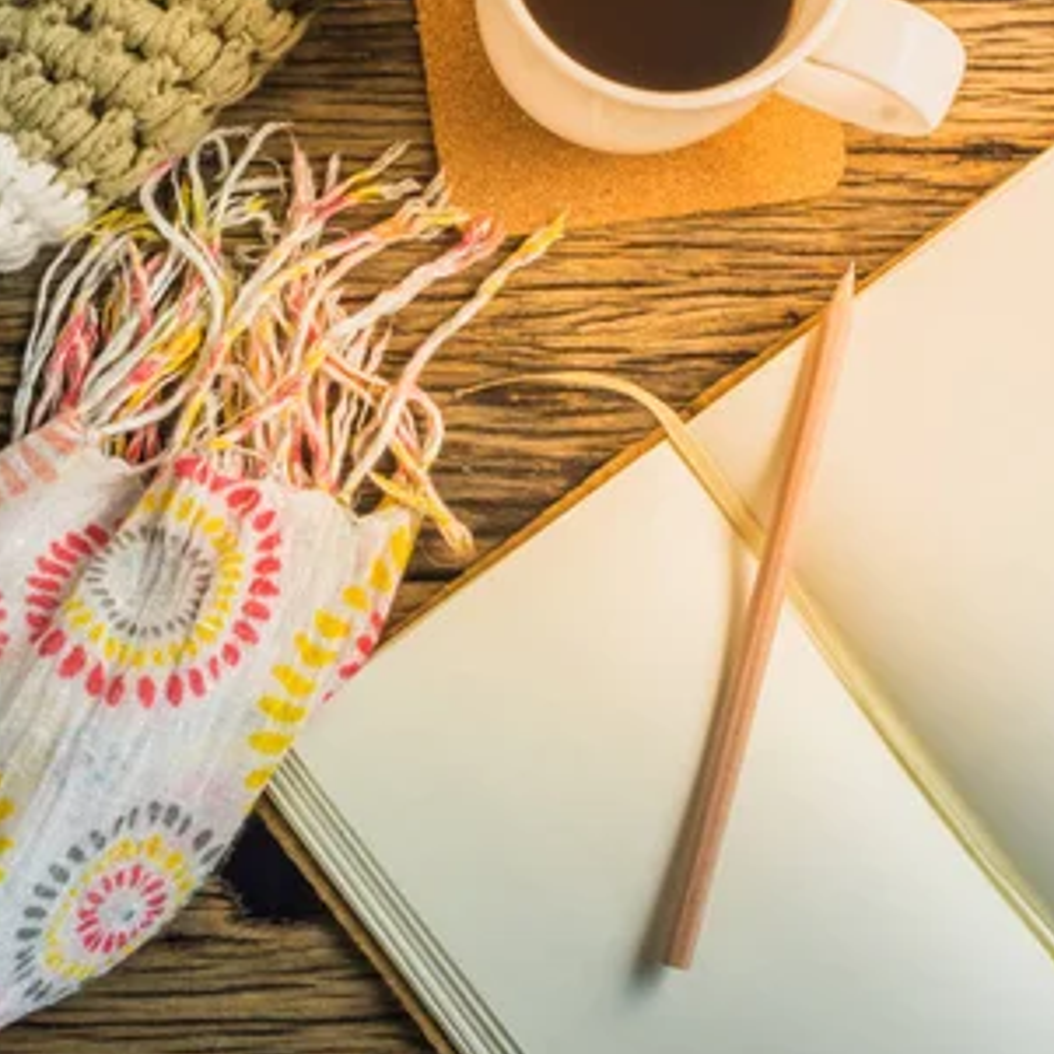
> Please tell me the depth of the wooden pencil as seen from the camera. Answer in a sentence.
The camera is separated from the wooden pencil by 0.552 m.
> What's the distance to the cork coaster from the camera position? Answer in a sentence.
The estimated depth of the cork coaster from the camera is 0.574 m.
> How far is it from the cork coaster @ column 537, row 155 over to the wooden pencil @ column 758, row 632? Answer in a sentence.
Taking depth into account, the cork coaster @ column 537, row 155 and the wooden pencil @ column 758, row 632 are 0.121 m apart.
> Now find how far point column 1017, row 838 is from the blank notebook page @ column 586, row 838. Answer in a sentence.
The segment joining the blank notebook page @ column 586, row 838 and point column 1017, row 838 has a length of 0.097 m.
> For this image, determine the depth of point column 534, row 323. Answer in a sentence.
From the lens, point column 534, row 323 is about 0.577 m away.
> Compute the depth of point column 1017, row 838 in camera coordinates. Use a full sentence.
The camera's distance to point column 1017, row 838 comes out to 0.556 m.
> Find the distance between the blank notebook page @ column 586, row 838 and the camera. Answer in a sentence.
The camera's distance to the blank notebook page @ column 586, row 838 comes out to 0.561 m.
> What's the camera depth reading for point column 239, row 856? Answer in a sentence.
The camera sees point column 239, row 856 at a depth of 0.574 m.
